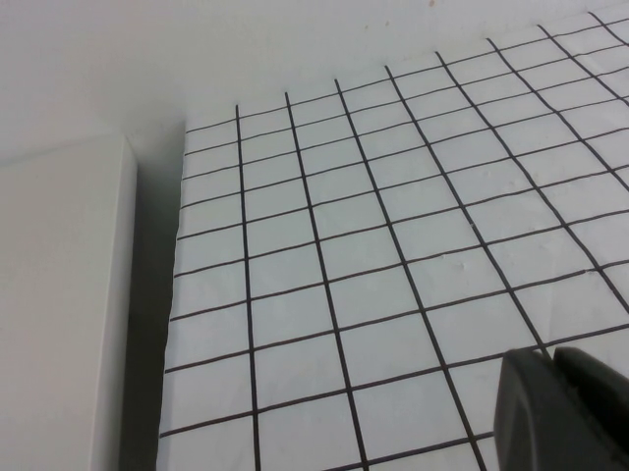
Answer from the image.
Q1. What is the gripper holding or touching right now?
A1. Nothing that can be seen.

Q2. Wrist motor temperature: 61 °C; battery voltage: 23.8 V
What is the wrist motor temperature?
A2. 61 °C

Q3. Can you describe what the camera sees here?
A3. A white surface marked with a grid of thin black lines fills most of the view. A plain, pale object with a straight edge stands along the left side, and part of a dark gripper shows in the bottom right corner.

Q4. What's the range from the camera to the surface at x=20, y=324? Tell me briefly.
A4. 0.247m or so.

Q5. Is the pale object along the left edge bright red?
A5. No, it's white or pale grey.

